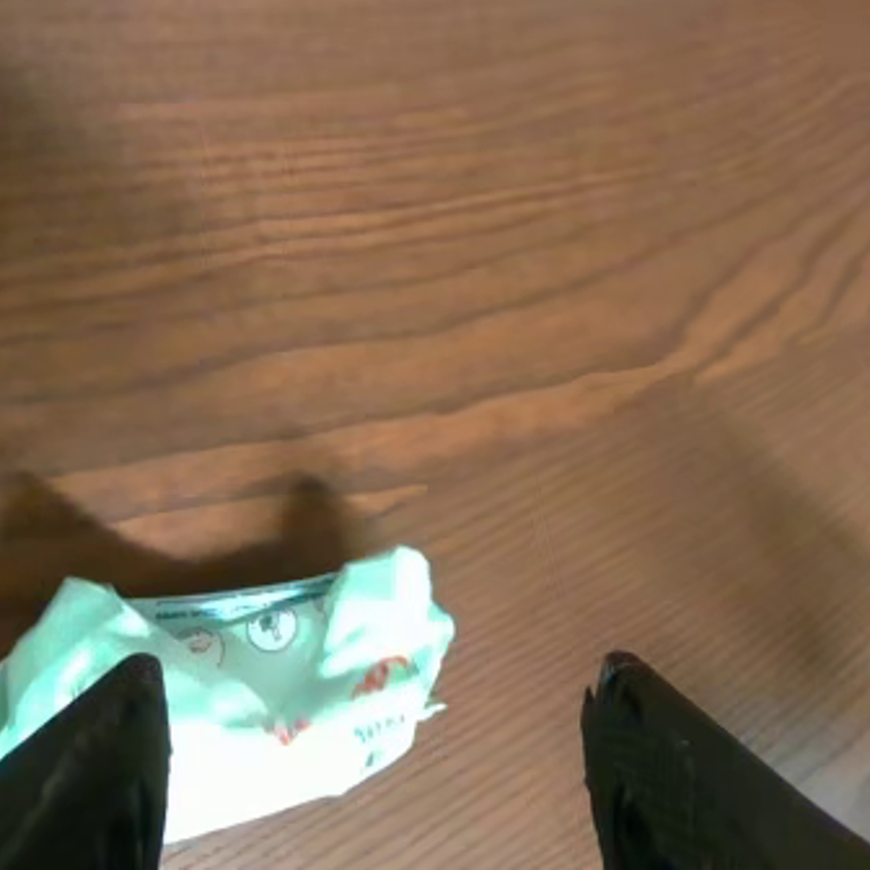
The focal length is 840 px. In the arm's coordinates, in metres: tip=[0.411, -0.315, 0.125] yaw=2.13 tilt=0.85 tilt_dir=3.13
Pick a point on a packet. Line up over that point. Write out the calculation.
Packet: pixel (213, 690)
Where the gripper would land: (85, 645)
Error right in the image ≈ 0.015 m
Error up in the image ≈ -0.007 m
Image right, in the arm's axes = (cos(yaw), sin(yaw)) = (cos(2.13), sin(2.13)) = (-0.531, 0.848)
Image up, in the arm's axes = (-sin(yaw), cos(yaw)) = (-0.848, -0.531)
Move = error right · image right + error up · image up = 0.015 · (-0.531, 0.848) + (-0.007) · (-0.848, -0.531) = (-0.002, 0.016) m
New position = tip + move = (0.411, -0.315) + (-0.002, 0.016) = (0.409, -0.299) m
Distance to move = √((-0.002)² + 0.016²) = 0.016 m
Lined up before the move (within 0.02 m)? 0.016 < 0.02, so yes
